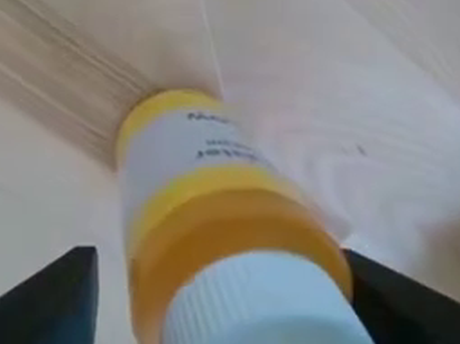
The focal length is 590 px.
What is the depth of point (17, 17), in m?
0.145
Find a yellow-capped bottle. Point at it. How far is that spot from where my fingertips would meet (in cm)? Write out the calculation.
Where the fingertips would meet: pixel (219, 274), depth ≈ 10.9 cm
Yellow-capped bottle: pixel (230, 278), depth ≈ 7.5 cm
Ahead = object depth - fingertip depth = 7.5 - 10.9 = -3.4 cm
Right of the fingertips ≈ -0.2 cm
Down from the fingertips ≈ -0.5 cm
Distance = √(ahead² + right² + down²) = √((-3.4)² + (-0.2)² + (-0.5)²) = 3.4 cm
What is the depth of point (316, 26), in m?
0.154
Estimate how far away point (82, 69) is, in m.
0.152
